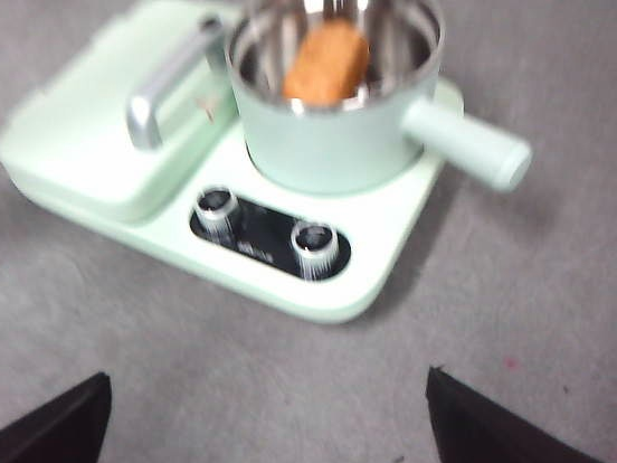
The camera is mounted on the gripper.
**Would you say the potato @ 325,64 is less than 20 centimetres from the gripper's fingertips? (yes/no)**
No

